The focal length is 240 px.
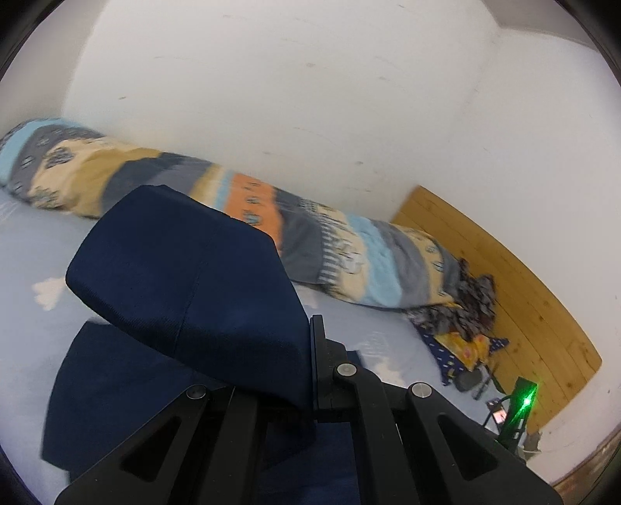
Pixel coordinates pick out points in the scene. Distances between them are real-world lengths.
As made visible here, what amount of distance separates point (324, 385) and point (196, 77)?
42.95 inches

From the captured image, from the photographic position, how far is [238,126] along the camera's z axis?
34.05 inches

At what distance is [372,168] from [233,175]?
716 mm

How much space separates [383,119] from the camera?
1006mm

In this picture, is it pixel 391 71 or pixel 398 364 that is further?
pixel 391 71

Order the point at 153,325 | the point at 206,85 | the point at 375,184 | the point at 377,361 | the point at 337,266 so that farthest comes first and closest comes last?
the point at 375,184, the point at 206,85, the point at 337,266, the point at 377,361, the point at 153,325

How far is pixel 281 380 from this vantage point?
2.90 inches

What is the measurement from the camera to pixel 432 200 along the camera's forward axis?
1.17 meters

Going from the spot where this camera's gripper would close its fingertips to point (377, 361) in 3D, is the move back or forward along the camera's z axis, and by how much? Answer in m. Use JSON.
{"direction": "forward", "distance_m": 0.392}

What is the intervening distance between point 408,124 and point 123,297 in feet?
4.50

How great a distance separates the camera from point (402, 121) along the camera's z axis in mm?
1030

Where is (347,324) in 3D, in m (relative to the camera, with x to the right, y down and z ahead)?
(0.102, 0.164, 0.598)

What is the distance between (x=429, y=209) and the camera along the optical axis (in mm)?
1174

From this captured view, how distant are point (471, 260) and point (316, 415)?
1102 mm

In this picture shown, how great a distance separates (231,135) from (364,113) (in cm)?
62.9

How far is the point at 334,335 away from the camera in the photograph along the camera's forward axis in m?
0.54

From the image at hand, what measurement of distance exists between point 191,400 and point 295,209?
718mm

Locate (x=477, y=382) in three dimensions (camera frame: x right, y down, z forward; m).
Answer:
(0.554, 0.396, 0.558)

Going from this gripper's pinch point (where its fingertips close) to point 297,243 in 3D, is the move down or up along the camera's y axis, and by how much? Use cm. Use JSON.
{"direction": "up", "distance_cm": 8.0}

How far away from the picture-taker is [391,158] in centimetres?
115.0

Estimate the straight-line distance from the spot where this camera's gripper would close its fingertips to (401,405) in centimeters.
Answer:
7.3

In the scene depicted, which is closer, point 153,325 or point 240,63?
point 153,325

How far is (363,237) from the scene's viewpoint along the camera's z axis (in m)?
0.82

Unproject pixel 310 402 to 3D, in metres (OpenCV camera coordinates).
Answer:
(0.001, 0.050, 0.074)

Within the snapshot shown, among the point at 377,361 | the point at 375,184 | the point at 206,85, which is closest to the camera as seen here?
the point at 377,361

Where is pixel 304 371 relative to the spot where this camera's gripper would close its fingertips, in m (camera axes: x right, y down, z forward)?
(-0.001, 0.005, -0.050)

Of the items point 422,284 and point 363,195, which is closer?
point 422,284
